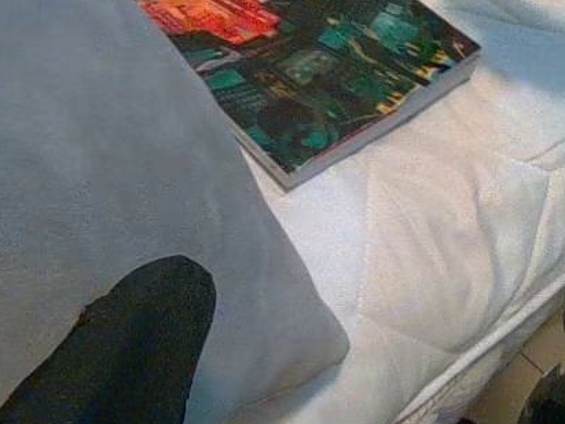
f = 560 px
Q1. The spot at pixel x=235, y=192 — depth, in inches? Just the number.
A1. 7.3

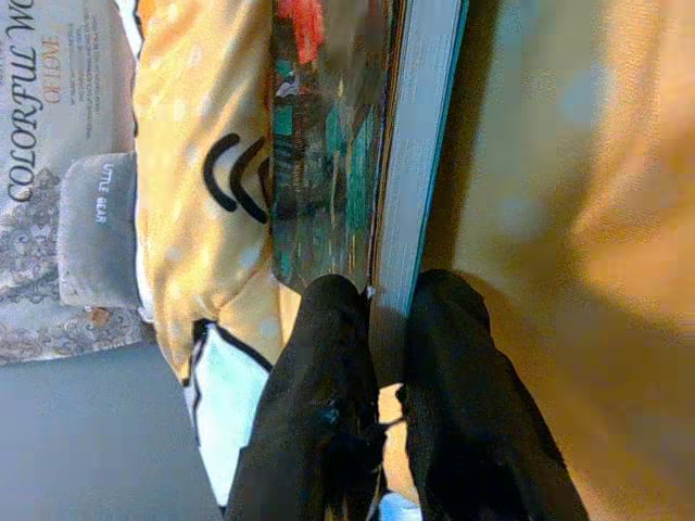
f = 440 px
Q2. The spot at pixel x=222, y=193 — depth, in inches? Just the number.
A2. 8.4

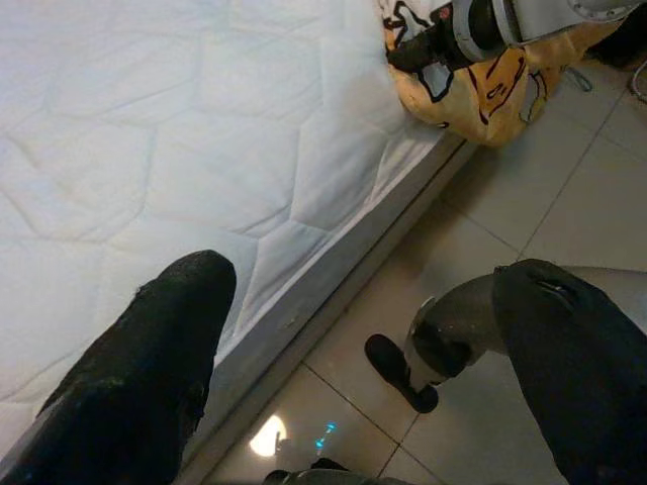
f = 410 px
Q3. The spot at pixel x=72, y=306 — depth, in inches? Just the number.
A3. 10.9

